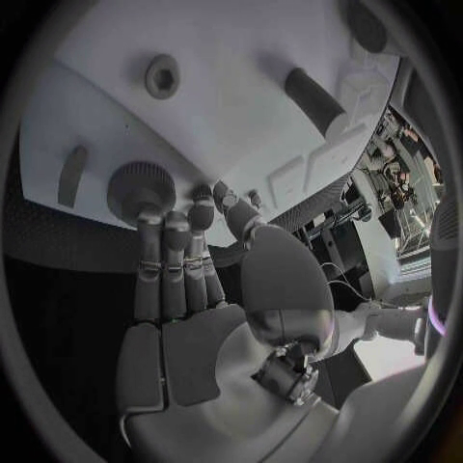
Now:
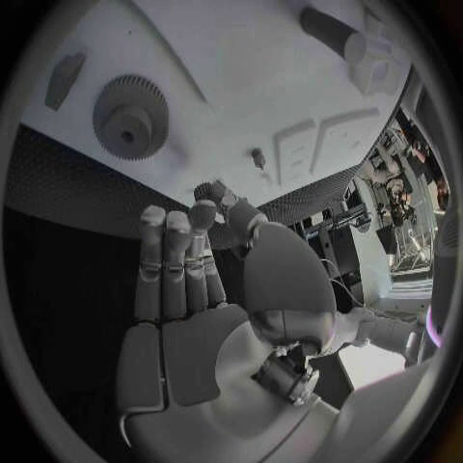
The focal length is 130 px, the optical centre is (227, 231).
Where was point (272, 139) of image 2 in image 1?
[265, 179]
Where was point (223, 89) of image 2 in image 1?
[219, 162]
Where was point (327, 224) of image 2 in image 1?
[329, 222]
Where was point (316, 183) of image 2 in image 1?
[311, 197]
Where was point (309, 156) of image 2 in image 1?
[301, 182]
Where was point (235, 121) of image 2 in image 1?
[231, 176]
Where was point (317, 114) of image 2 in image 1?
[305, 149]
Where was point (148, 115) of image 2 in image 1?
[157, 195]
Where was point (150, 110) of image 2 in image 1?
[159, 191]
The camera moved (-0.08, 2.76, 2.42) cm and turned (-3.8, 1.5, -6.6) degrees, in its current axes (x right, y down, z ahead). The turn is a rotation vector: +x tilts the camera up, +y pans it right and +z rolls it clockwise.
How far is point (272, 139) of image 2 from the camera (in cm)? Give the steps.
Same point in image 1: (265, 179)
Lens distortion: too large to triangulate
Depth ≈ 13.0 cm
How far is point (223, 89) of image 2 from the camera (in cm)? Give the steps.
Same point in image 1: (219, 162)
Lens distortion: too large to triangulate
Depth ≈ 6.8 cm
